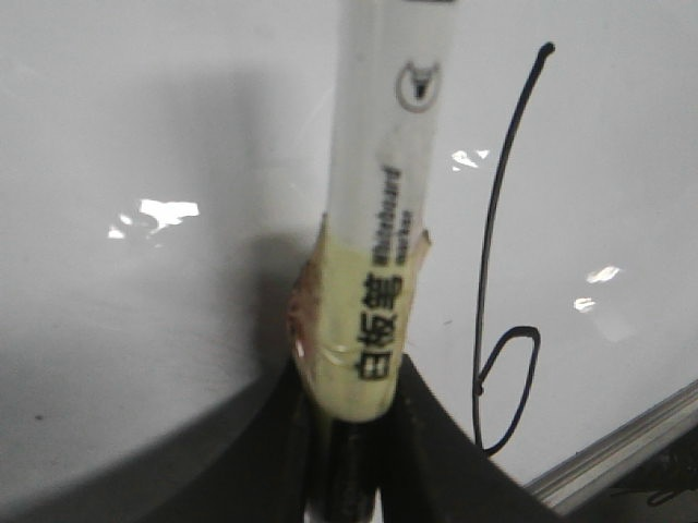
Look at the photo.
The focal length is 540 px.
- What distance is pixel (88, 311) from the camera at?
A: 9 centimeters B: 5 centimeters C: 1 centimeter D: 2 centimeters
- A
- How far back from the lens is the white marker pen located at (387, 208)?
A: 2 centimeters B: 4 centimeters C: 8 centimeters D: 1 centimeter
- C
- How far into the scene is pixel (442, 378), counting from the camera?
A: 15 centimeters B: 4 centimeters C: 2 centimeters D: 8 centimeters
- A
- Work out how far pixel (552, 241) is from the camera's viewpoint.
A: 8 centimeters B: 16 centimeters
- B
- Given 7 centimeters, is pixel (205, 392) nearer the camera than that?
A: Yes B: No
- B
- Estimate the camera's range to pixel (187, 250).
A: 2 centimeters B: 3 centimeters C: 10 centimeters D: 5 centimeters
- C
